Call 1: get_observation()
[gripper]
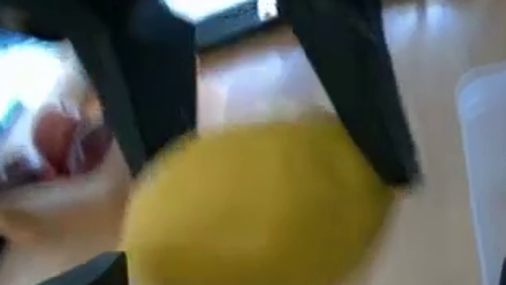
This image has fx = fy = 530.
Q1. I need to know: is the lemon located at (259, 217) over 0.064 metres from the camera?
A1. Yes.

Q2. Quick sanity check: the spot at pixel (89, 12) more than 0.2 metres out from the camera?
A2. No.

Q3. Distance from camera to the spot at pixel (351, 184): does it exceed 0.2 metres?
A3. No.

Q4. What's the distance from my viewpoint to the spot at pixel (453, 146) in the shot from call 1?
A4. Approximately 0.37 metres.

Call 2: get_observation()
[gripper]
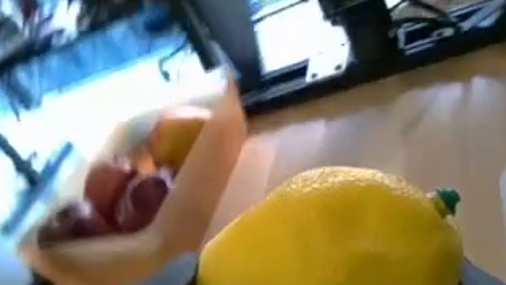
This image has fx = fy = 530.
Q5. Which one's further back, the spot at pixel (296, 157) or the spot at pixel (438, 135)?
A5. The spot at pixel (296, 157).

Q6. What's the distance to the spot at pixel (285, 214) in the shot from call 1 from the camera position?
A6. Approximately 0.11 metres.

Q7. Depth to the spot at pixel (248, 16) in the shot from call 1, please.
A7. Approximately 0.63 metres.

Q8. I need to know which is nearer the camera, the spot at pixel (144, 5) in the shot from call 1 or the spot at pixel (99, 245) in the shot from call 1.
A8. The spot at pixel (144, 5) in the shot from call 1.

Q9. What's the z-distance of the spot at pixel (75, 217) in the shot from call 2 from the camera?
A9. Approximately 0.51 metres.

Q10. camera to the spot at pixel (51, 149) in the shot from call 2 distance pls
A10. Approximately 3.50 metres.

